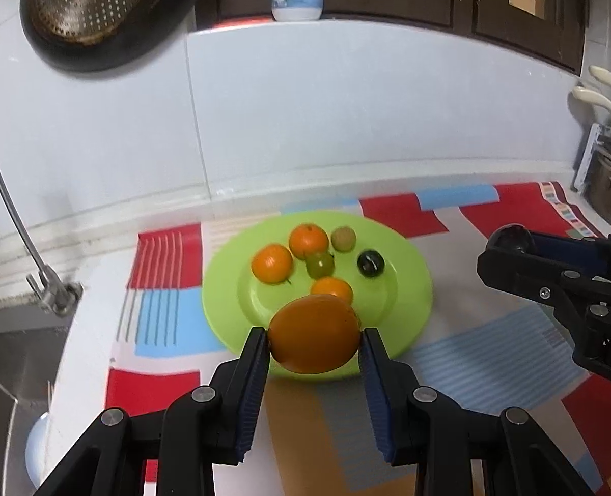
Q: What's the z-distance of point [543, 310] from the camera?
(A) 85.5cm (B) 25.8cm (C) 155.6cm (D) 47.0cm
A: B
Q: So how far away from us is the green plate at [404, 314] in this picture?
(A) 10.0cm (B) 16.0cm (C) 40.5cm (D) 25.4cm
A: D
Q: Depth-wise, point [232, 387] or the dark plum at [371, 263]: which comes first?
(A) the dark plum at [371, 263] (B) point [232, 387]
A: B
